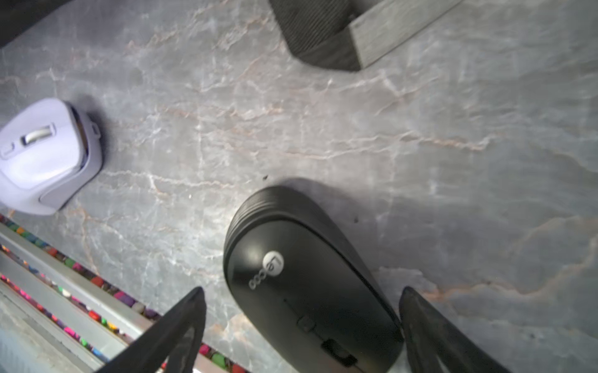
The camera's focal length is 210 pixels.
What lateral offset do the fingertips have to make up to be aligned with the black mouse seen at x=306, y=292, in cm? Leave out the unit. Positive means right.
0.3

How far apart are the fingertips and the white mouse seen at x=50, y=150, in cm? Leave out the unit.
19.2

